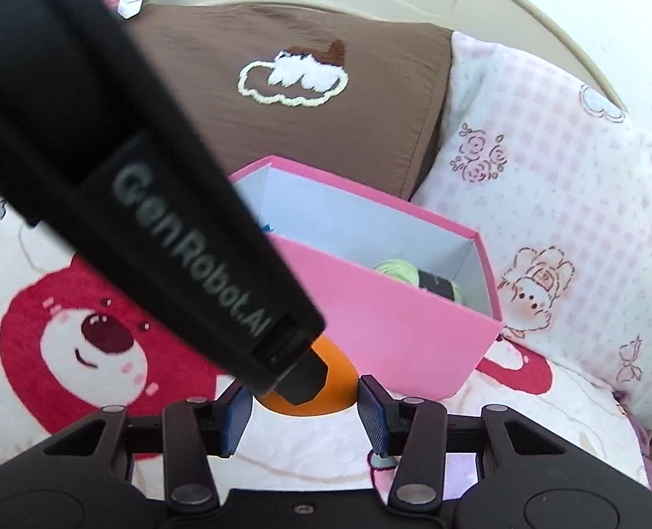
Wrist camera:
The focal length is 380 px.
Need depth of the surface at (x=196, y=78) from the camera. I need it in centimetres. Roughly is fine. It's 50 centimetres away.
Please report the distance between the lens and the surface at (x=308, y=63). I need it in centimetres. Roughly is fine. 47 centimetres.
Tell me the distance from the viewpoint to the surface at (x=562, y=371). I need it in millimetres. I'd say 452 millimetres.
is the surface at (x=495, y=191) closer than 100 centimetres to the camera yes
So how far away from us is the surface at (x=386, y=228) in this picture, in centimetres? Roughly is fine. 49 centimetres or so.
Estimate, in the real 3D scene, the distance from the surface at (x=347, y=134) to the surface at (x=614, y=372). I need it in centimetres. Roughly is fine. That's roughly 53 centimetres.
